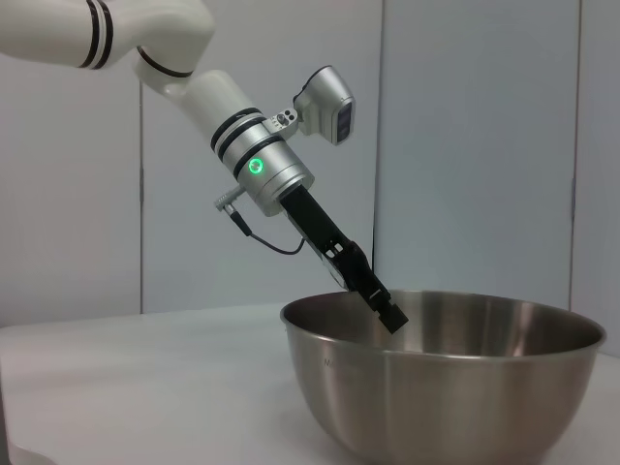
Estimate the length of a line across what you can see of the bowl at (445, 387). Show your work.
Physical span ~ 17.7 cm
Opposite edges: (297, 377), (589, 377)
Apparent span = 589 - 297 = 292 px
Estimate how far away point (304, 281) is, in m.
0.971
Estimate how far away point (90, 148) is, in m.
0.803
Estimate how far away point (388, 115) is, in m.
0.987
